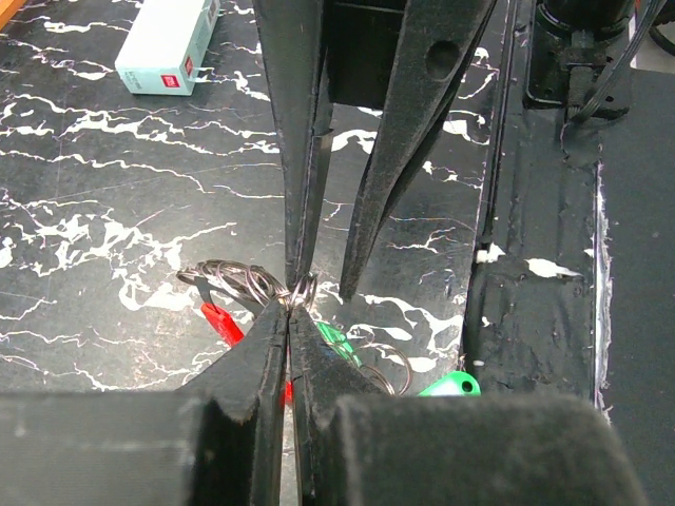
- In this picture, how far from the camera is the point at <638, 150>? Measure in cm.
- 32.7 centimeters
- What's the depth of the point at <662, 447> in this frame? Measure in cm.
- 24.2 centimeters
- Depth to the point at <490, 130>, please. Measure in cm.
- 34.2 centimeters
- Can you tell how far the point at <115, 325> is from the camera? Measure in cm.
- 27.8 centimeters
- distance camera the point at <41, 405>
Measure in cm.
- 3.1 centimeters
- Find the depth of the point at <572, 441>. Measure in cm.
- 3.2 centimeters
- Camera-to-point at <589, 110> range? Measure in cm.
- 30.5 centimeters
